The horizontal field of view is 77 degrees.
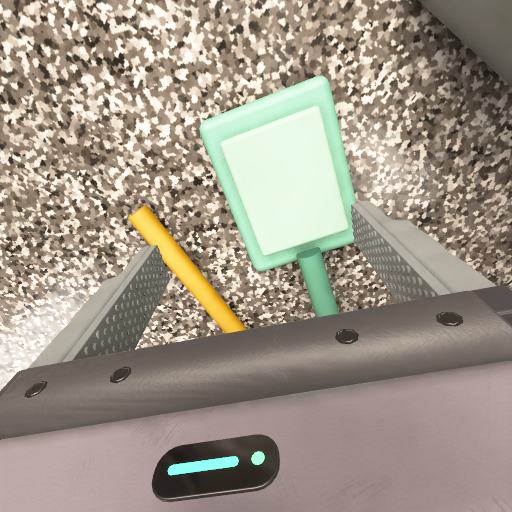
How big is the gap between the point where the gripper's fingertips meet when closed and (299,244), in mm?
102

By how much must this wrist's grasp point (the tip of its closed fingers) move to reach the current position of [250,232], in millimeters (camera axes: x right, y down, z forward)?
(-5, -13, 96)

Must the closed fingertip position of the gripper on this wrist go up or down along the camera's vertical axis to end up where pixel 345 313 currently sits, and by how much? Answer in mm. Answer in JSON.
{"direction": "down", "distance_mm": 20}

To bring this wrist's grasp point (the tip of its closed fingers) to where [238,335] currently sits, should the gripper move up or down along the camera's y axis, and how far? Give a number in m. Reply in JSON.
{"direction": "down", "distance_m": 0.026}

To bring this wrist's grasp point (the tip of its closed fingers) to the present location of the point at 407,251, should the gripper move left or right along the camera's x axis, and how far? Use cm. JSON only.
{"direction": "right", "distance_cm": 5.5}

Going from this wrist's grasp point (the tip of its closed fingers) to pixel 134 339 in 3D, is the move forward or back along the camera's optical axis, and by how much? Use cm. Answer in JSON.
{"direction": "back", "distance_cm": 4.7}

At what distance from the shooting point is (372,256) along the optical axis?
15.2 cm

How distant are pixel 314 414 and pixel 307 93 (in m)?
0.23

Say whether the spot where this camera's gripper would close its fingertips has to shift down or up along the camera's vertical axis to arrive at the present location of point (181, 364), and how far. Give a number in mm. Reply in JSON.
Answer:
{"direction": "down", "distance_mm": 31}

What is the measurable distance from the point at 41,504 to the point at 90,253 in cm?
29.0

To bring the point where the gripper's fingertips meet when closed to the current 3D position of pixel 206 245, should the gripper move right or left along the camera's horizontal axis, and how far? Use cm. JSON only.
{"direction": "left", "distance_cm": 4.7}

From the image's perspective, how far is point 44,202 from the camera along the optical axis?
0.28 m

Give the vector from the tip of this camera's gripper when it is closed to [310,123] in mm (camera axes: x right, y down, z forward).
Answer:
(41, -91, 53)

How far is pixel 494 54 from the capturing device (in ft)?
0.73

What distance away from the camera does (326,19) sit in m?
0.23

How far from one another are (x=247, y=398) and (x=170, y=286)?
275mm

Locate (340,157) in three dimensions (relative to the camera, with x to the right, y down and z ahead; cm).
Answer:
(6.7, -7.8, 25.5)

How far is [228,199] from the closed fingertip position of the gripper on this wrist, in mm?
97

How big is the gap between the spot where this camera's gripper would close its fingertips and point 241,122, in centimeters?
11.1

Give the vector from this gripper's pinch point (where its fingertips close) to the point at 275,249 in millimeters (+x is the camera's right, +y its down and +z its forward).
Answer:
(17, 1, 96)
